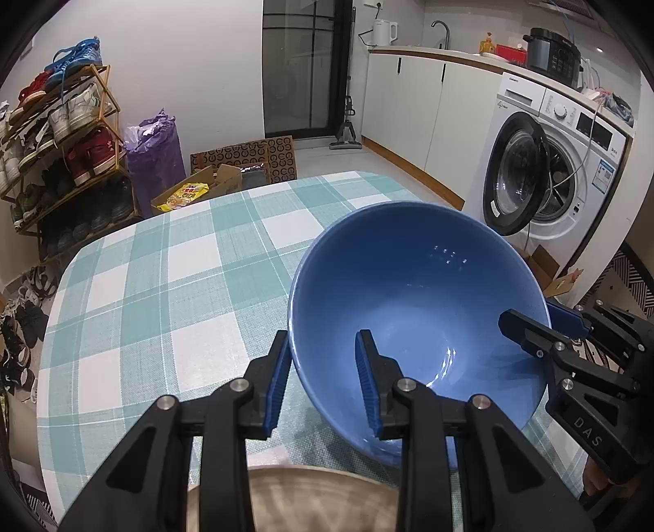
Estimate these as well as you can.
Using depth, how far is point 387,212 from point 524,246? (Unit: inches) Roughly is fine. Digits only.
42

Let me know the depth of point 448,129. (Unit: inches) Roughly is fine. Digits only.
44

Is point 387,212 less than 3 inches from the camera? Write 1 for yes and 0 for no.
0

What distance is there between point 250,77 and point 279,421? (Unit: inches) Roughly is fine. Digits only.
47

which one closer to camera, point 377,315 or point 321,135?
point 377,315

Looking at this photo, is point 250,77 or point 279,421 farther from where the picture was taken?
point 250,77

